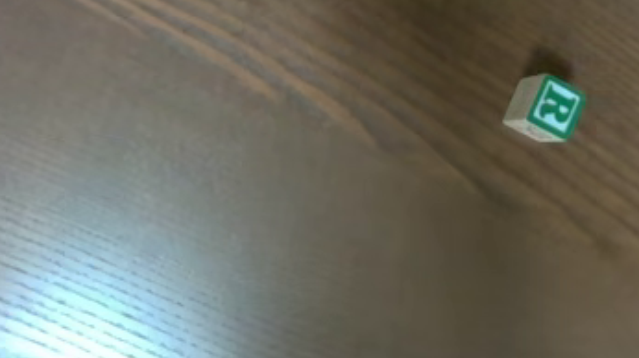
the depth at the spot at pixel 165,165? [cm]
33.8 cm.
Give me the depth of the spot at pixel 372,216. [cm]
35.6 cm.
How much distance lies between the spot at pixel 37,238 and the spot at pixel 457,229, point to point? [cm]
23.8 cm.
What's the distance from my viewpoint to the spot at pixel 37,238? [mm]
330 mm.
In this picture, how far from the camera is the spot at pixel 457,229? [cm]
36.4 cm.
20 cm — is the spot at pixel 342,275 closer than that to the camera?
Nope.
